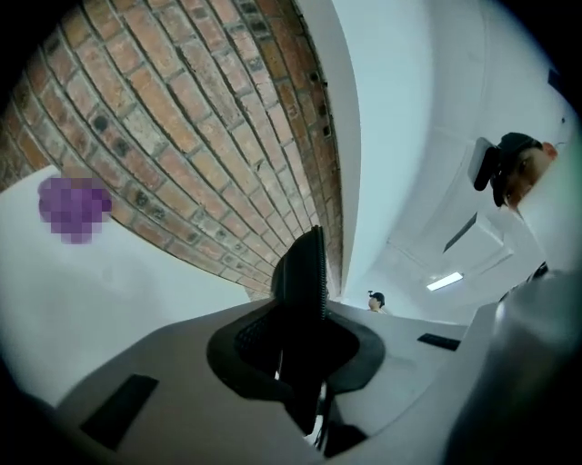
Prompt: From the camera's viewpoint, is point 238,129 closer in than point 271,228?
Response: Yes

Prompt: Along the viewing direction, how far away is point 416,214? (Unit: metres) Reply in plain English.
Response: The camera is separated from point 416,214 by 1.92 m.

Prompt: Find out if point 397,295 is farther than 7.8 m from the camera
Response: No

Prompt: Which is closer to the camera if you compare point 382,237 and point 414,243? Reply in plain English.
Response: Of point 382,237 and point 414,243, the lower depth value goes to point 382,237.

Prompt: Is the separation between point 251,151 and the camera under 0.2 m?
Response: No

